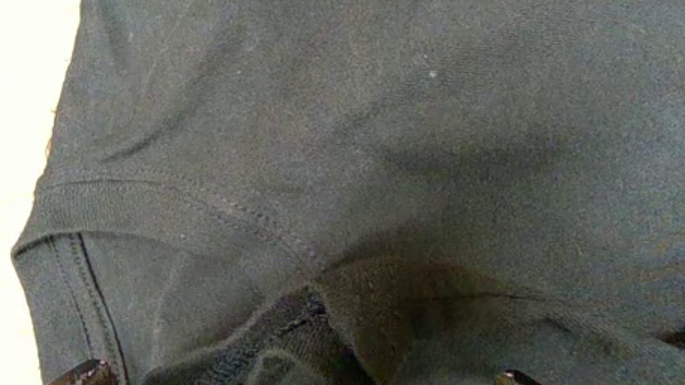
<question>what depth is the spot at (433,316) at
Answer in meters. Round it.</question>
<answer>0.15 m</answer>
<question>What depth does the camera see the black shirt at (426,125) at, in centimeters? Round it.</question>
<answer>15 cm</answer>
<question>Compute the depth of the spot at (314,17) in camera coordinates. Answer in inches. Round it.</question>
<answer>7 in</answer>
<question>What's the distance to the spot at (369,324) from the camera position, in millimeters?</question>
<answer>146 mm</answer>
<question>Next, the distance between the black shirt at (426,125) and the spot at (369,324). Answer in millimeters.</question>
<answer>64 mm</answer>
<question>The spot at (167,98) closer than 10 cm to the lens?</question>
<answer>Nope</answer>
